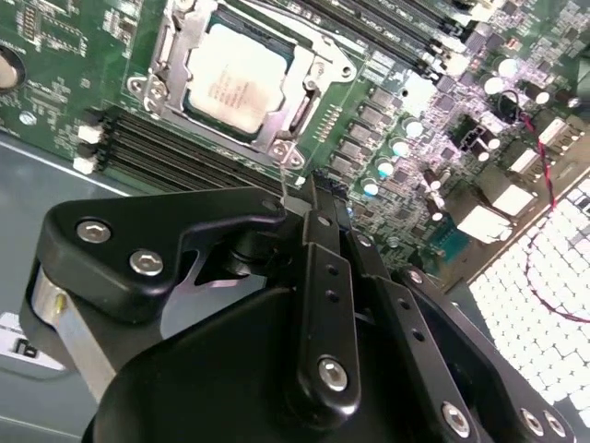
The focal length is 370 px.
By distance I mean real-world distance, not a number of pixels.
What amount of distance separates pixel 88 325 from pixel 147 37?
15.9cm

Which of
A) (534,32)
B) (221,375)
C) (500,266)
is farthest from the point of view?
(500,266)

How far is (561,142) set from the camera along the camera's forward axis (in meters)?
0.181

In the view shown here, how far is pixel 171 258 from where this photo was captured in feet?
0.246

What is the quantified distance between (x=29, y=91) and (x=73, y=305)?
18.4cm

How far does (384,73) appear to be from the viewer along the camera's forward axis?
0.181 meters

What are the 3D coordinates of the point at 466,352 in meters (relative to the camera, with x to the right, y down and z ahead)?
(0.045, 0.035, 0.095)

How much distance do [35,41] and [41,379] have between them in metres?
0.160

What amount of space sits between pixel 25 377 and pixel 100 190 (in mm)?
115

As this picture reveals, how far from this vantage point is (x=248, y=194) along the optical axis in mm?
112

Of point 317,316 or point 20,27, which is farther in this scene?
point 20,27

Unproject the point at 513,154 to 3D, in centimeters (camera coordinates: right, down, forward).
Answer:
(11.7, -3.5, 19.2)

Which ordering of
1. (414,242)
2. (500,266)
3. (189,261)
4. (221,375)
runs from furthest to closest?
1. (414,242)
2. (500,266)
3. (189,261)
4. (221,375)

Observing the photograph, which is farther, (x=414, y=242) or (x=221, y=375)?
(x=414, y=242)

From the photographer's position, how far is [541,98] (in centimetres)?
17.3

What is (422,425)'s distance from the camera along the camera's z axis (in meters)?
0.063

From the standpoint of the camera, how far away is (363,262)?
110 millimetres

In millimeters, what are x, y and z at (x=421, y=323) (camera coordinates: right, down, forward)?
(31, 25, 89)

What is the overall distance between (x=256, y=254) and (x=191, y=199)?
2.6 centimetres

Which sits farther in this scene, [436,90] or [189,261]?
[436,90]

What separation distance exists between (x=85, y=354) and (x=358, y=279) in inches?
2.74

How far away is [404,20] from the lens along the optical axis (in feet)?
0.545

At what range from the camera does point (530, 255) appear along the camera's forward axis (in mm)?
179
